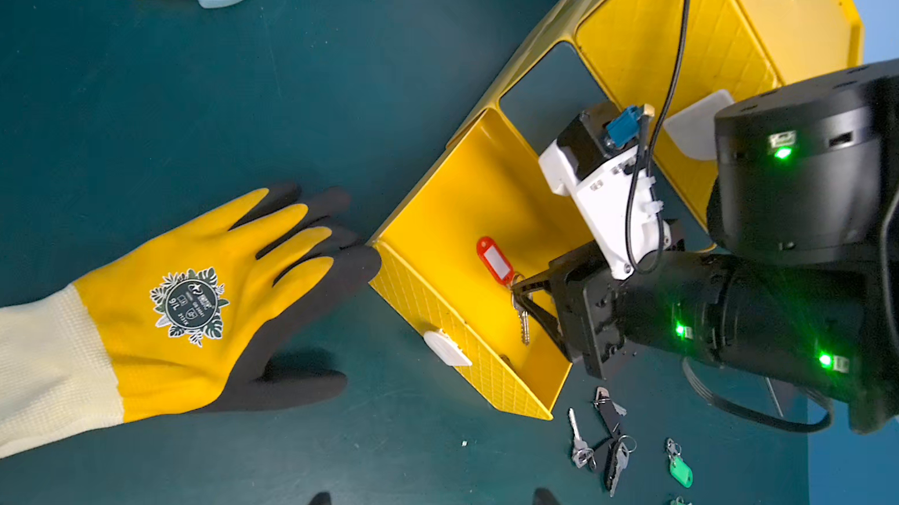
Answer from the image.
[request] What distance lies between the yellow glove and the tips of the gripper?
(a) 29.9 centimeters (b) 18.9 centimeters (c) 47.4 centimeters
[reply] (b)
